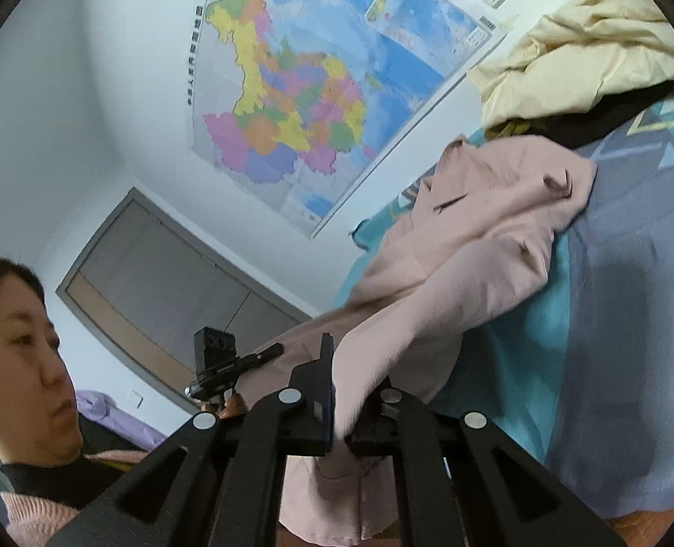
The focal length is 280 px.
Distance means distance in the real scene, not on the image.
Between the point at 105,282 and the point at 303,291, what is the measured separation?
1313 millimetres

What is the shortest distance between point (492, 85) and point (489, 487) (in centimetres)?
40.8

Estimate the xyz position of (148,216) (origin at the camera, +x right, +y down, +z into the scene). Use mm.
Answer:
(-1258, -382, 1516)

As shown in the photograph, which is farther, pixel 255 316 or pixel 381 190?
pixel 255 316

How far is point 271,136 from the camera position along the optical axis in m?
0.686

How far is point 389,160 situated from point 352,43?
0.274 metres

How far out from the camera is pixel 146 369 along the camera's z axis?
1278mm

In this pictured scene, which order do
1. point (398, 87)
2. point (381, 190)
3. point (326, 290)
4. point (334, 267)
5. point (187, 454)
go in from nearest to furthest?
point (187, 454) < point (398, 87) < point (381, 190) < point (334, 267) < point (326, 290)

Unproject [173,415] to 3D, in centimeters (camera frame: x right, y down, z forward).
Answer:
(-96.2, 84.3, 127.0)

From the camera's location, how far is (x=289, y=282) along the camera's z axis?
5.061 feet

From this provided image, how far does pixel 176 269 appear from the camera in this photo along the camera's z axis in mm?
1501

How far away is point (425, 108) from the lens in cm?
42.6

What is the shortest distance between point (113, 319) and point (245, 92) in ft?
4.981

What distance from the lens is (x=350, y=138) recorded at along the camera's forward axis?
1.888ft

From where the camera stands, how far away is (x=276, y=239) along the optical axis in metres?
1.192

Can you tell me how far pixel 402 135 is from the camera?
501 millimetres

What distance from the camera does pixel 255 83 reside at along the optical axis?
541 millimetres

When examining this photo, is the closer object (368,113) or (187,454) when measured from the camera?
(187,454)

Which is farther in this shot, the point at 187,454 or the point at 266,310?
the point at 266,310

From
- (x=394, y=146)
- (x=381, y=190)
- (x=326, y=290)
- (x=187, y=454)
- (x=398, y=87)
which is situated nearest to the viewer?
(x=187, y=454)

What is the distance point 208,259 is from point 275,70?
1322mm

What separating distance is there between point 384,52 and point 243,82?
15.02 inches

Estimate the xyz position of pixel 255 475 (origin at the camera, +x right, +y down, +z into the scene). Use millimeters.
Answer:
(-18, 45, 47)
